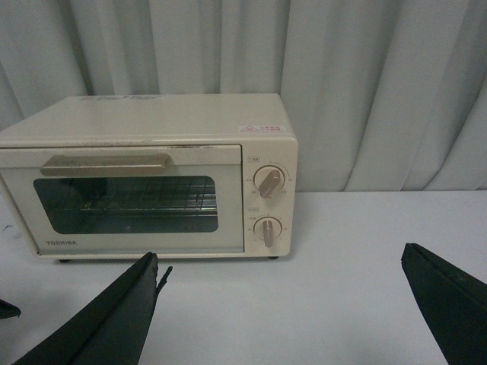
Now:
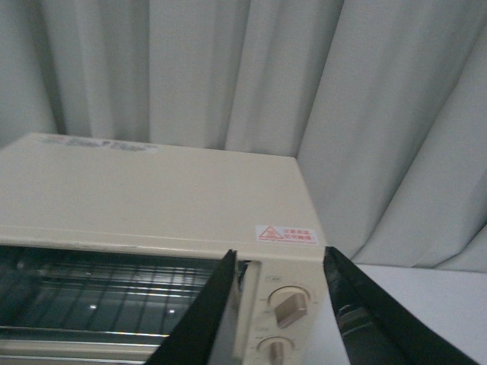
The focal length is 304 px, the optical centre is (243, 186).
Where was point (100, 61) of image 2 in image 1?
[115, 29]
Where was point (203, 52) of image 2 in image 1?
[191, 11]
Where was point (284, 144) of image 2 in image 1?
[268, 83]
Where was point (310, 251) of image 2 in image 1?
[278, 135]
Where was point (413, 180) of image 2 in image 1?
[381, 100]
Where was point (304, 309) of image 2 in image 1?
[278, 179]
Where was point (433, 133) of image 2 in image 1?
[389, 55]
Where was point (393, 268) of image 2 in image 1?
[383, 192]
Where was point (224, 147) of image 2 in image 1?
[219, 91]
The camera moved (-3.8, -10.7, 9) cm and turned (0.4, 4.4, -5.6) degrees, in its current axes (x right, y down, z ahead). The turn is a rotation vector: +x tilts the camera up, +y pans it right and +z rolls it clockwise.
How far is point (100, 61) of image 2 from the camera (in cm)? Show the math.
Match in image 1: (115, 29)
Lens distortion: small
Without the rotation = (115, 29) rotated by (-0.4, -4.4, 5.6) degrees = (104, 13)
Parallax in y = 13 - 61 = -48 px
Pixels from centre = 13 - 186 = -173 px
Depth = (focal length · move down - pixels from centre · move ahead) / parallax = (304 · (-10.7) - (-173) · 9) / (-48) = (-3252.8 - (-1557)) / (-48) = -1695.8 / (-48) = 35.3 cm
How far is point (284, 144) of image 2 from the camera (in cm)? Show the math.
Match in image 1: (268, 83)
Lens distortion: small
Without the rotation = (268, 83) rotated by (-0.4, -4.4, 5.6) degrees = (254, 88)
Parallax in y = 88 - 144 = -56 px
Pixels from centre = 88 - 186 = -98 px
Depth = (focal length · move down - pixels from centre · move ahead) / parallax = (304 · (-10.7) - (-98) · 9) / (-56) = (-3252.8 - (-882)) / (-56) = -2370.8 / (-56) = 42.3 cm
